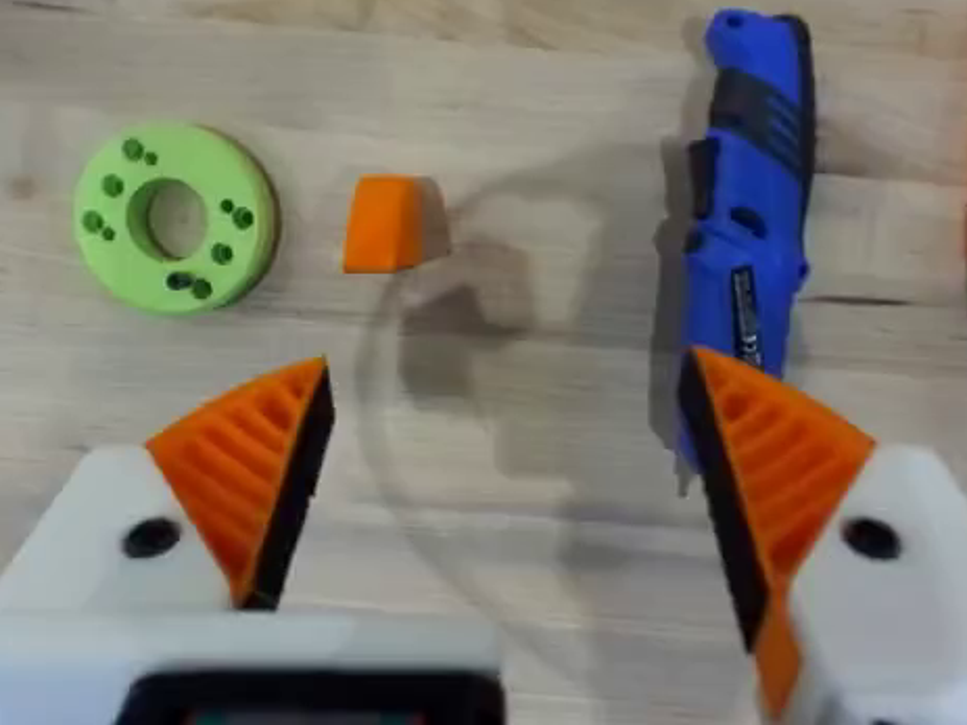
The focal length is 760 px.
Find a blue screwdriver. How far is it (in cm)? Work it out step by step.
Position in the image: (755, 245)
Edges: (689, 189), (808, 196)
Size in pixels = √((808 − 689)² + (196 − 189)²) = 119 px
Physical size ≈ 5.0 cm
Depth = focal length × physical size ÷ size in pixels = 760 × 5.0 ÷ 119 = 31.9 cm
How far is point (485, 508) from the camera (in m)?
0.383
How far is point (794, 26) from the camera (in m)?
0.320
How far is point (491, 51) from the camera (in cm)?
35.5
